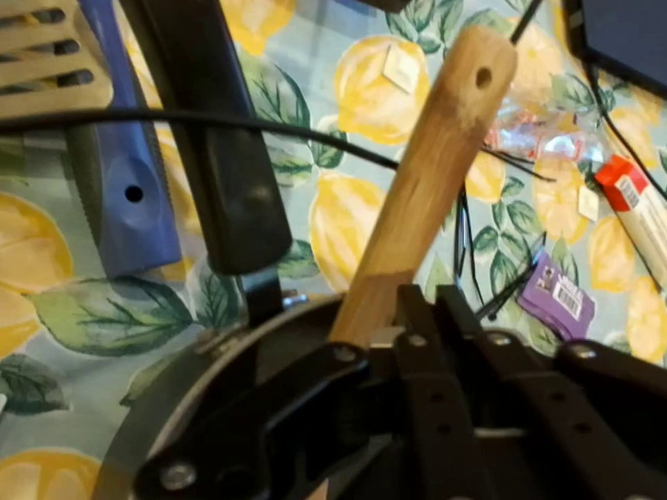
* **depth to the purple packet at (556,298) (cm):** 36.4
* **depth reading for the wooden utensil at (422,185) (cm):** 16.8
* **camera depth of the spot at (353,22) (cm):** 31.7
* **distance camera to the spot at (640,246) (cm):** 44.2
* **the spot at (477,288) range from camera (cm):** 33.8
* **the spot at (217,127) range from camera (cm):** 14.8
* **true distance the spot at (640,246) to the purple packet at (556,298) (cm):** 13.9
